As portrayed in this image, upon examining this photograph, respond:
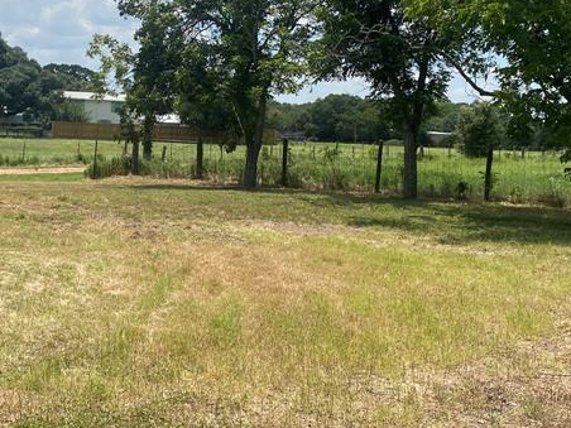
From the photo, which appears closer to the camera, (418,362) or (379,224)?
(418,362)

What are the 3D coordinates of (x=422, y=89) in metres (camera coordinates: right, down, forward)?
(3.54, -3.27, 21.70)

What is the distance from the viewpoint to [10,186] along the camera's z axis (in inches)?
809

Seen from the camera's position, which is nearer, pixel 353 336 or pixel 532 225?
pixel 353 336

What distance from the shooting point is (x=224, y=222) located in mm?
14744

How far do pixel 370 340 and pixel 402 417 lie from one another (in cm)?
159

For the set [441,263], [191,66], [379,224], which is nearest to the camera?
[441,263]

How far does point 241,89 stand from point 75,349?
1813 cm

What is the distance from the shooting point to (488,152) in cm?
2149

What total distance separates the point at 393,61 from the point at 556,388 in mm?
16448

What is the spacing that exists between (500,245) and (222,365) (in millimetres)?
8087

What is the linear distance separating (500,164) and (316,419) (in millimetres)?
23233

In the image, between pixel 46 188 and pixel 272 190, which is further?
pixel 272 190

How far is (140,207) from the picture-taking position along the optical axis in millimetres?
16608

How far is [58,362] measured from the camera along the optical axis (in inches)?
216

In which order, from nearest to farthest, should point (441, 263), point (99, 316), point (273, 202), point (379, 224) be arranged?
point (99, 316)
point (441, 263)
point (379, 224)
point (273, 202)

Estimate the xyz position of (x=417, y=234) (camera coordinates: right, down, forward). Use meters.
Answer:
(2.18, 0.32, 14.11)

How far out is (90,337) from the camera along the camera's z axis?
20.3ft

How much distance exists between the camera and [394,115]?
2187 centimetres

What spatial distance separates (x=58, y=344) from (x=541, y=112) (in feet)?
39.0

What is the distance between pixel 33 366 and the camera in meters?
5.38

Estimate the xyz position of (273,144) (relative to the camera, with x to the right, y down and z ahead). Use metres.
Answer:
(-0.42, -2.37, 27.98)

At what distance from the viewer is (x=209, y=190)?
2248cm
